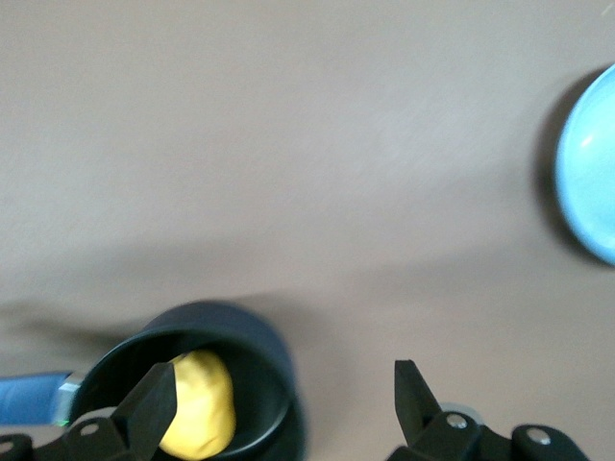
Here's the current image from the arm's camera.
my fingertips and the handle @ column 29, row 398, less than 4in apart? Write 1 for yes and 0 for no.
0

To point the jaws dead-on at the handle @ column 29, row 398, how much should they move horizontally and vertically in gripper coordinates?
left by 7.2in; down by 2.6in

